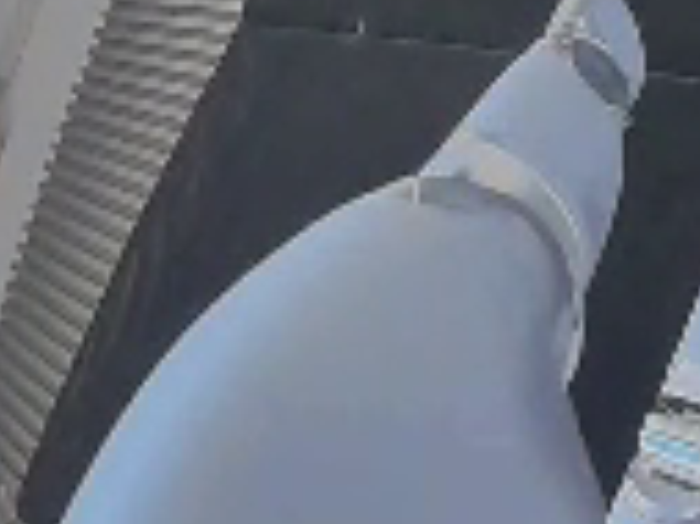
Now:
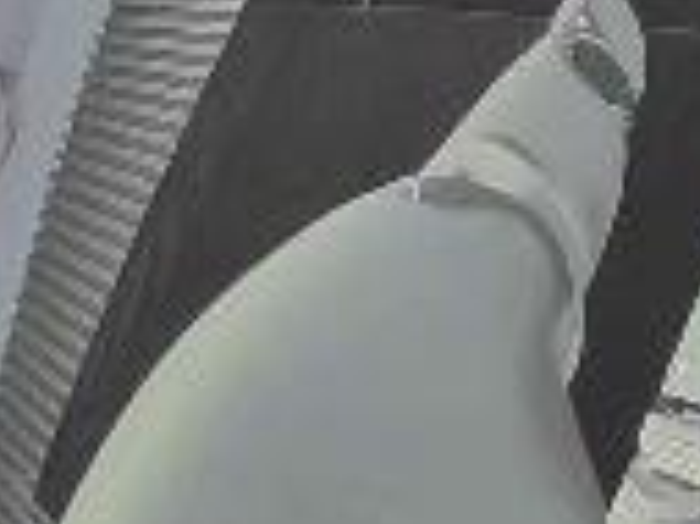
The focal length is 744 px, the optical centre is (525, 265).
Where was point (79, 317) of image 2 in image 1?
[62, 327]
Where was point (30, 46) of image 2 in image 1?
[21, 54]
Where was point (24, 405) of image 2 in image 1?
[5, 413]
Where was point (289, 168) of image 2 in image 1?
[278, 190]
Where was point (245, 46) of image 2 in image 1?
[238, 66]
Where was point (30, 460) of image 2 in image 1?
[10, 468]
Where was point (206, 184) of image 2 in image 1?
[195, 202]
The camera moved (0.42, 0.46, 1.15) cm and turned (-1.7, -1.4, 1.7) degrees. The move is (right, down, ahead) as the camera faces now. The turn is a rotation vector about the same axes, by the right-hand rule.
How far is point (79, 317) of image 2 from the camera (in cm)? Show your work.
In image 1: (62, 327)
Lens distortion: too large to triangulate
Depth ≈ 124.0 cm
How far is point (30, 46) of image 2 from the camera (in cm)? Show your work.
In image 1: (21, 54)
Lens distortion: too large to triangulate
Depth ≈ 147.6 cm
